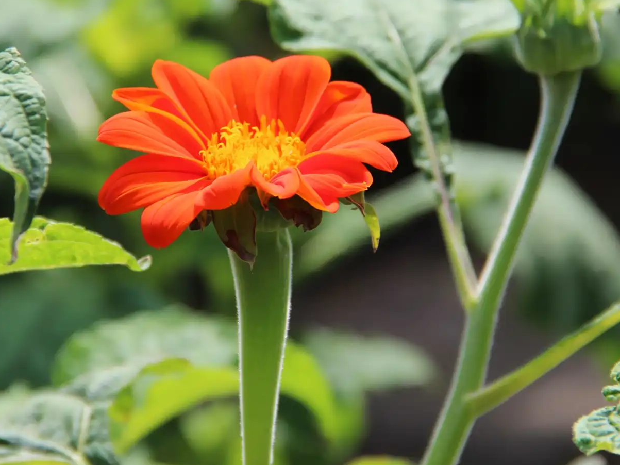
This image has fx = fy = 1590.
Question: The orange flower at column 241, row 141 vs the spot at pixel column 97, row 343: is the first one nearer the camera?
Answer: yes

Question: Could you estimate how far the hairy stem at column 550, row 358 is from the camera, in cm?
Answer: roughly 36.4 cm

Question: Need depth of the spot at pixel column 303, row 78 from the camera. Measure in cm.
Answer: roughly 36.3 cm

Question: How far is the green bud with pointed sepal at column 564, row 6 from me, looking through this camera, in cm?
Answer: roughly 37.6 cm

Question: If I'm looking through this camera, how far away is the spot at pixel column 277, row 235, in cm?
Answer: roughly 34.5 cm

Question: Tell me if the spot at pixel column 540, row 22 is beyond 70 cm from the camera.
Answer: no

